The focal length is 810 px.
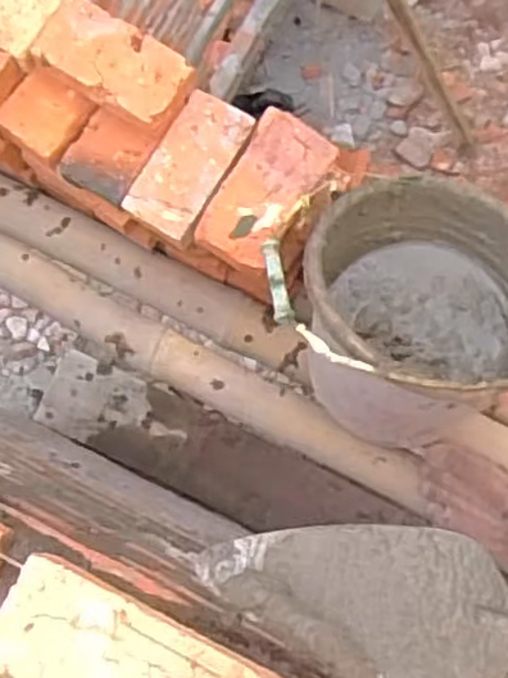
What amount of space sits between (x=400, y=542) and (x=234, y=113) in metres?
0.55

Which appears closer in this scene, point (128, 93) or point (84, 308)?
point (128, 93)

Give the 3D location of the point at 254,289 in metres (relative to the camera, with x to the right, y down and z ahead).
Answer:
(0.001, -0.062, 1.019)

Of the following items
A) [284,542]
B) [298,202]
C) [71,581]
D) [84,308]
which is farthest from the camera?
[84,308]

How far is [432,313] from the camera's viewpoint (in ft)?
3.10

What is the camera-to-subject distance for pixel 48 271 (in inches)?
40.60

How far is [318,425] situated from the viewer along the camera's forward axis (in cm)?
98.6

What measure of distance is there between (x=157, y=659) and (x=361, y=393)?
1.495 ft

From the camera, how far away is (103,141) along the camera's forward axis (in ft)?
2.91

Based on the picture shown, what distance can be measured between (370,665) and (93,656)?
5.82 inches

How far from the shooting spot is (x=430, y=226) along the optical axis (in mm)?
939

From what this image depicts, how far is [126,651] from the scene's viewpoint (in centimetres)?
43.4

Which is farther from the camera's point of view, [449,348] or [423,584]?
[449,348]

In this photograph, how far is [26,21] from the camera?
866 mm

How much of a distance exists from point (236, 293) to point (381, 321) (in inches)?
7.53

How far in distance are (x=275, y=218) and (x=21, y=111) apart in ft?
1.04

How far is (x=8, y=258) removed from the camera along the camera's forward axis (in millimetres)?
1034

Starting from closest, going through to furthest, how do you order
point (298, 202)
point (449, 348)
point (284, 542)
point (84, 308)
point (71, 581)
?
point (71, 581) → point (284, 542) → point (298, 202) → point (449, 348) → point (84, 308)

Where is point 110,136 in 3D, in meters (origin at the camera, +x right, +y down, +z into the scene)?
(-0.159, -0.225, 0.889)

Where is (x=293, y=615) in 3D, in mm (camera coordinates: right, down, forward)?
(21, 148, 450)

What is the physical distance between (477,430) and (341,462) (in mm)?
162

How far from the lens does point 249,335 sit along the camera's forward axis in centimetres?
100.8

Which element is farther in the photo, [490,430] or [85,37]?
[490,430]
